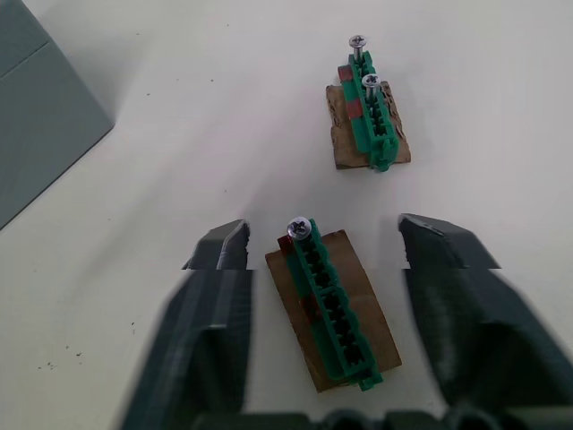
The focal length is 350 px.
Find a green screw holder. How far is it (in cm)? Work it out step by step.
Location: (345, 348)
Endpoints: (301, 240), (359, 385)
Apparent size = √((359 - 301)² + (385 - 240)²) = 156 px
Real size ≈ 4.1 cm
Distance = focal length · real size / apparent size = 350 · 4.1 / 156 = 9.2 cm
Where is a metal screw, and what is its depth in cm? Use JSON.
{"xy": [299, 228], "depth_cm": 9.9}
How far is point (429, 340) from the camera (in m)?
0.079
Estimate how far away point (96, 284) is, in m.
0.116
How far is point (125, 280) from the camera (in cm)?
11.6
